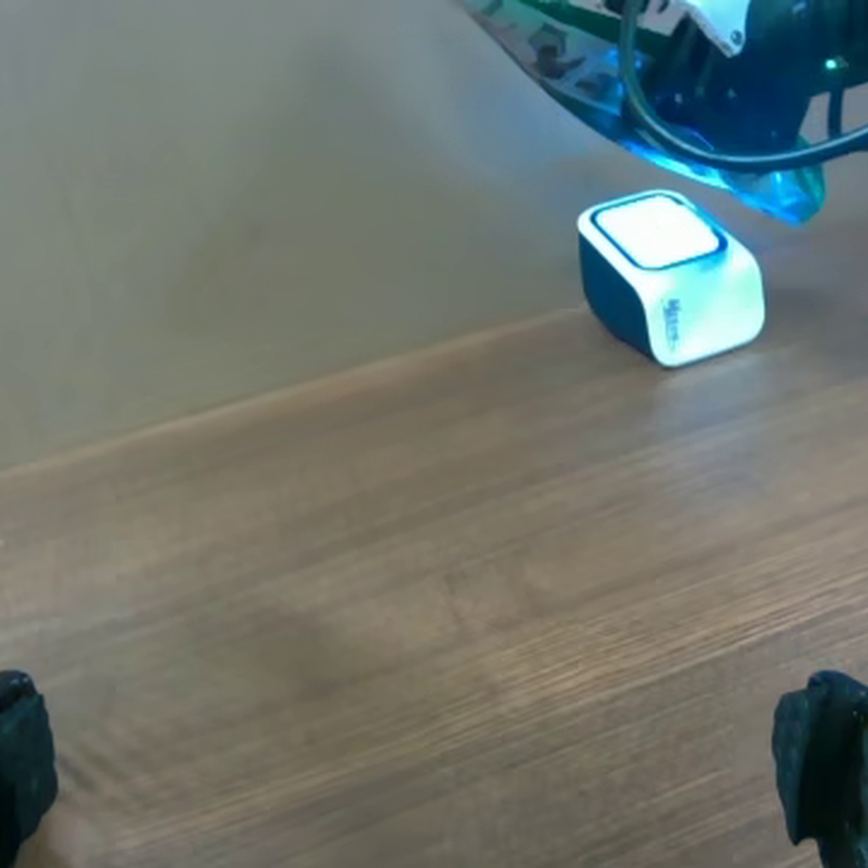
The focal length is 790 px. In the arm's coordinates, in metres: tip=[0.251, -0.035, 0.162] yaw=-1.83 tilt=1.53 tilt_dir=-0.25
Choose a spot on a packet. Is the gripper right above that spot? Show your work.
Packet: at (620, 71)
Where the gripper would land: below the picture
Error right in the picture ≈ 0.102 m
Error up in the picture ≈ 0.356 m
Picture right, in the arm's axes = (cos(yaw), sin(yaw)) = (cos(-1.83), sin(-1.83)) = (-0.256, -0.967)
Picture up, in the arm's axes = (-sin(yaw), cos(yaw)) = (0.967, -0.256)
Move = error right × picture right + error up × picture up = 0.102 × (-0.256, -0.967) + 0.356 × (0.967, -0.256) = (0.318, -0.190) m
Target = tip + move = (0.251, -0.035) + (0.318, -0.190) = (0.569, -0.225) m
Distance to move = √(0.318² + (-0.190)²) = 0.370 m
Lined up (within 0.02 m)? 0.370 ≥ 0.02, so no
